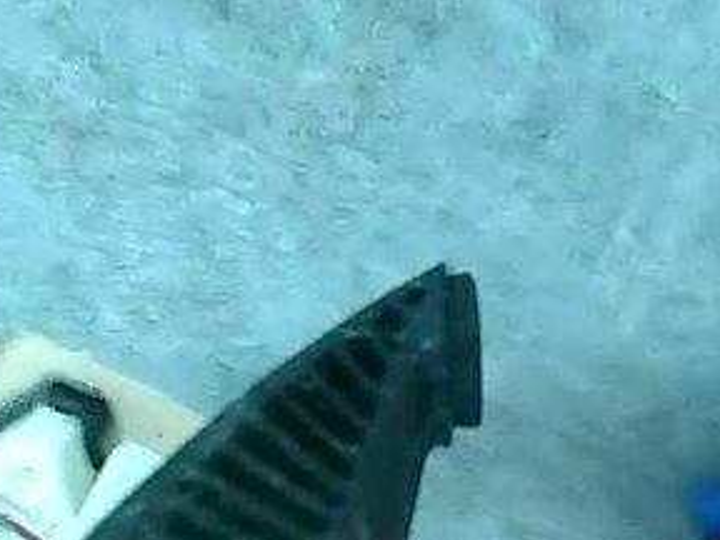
What distance separates the spot at [238, 33] from the camera? 9.2 in
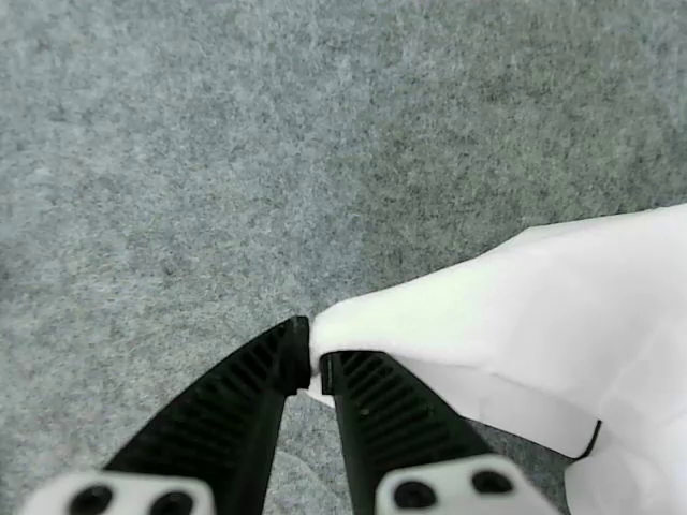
What distance separates the spot at [364, 214] from the camera? 6.1 in
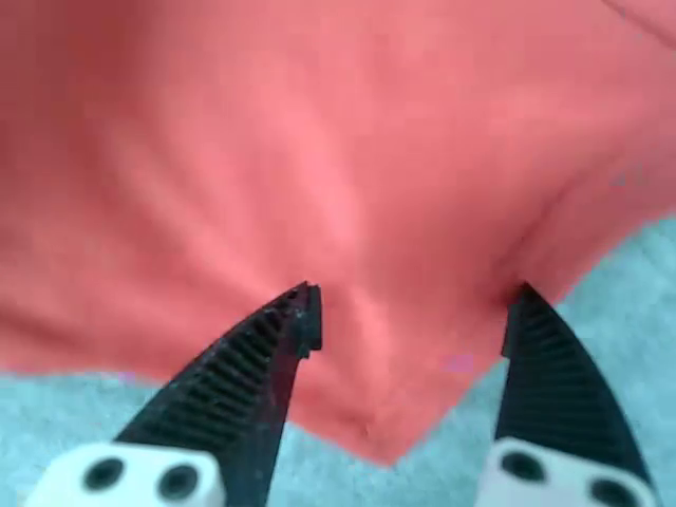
What distance separates the red shirt at pixel [265, 158] from the camera? 5.6 in
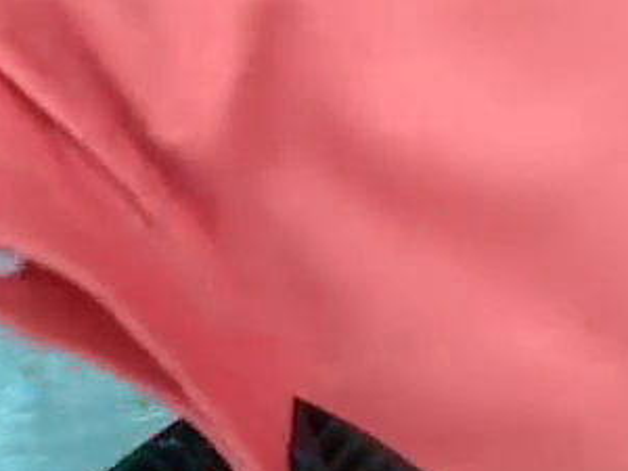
What distance separates the red shirt at pixel [484, 145] from the camera? 5.9 in
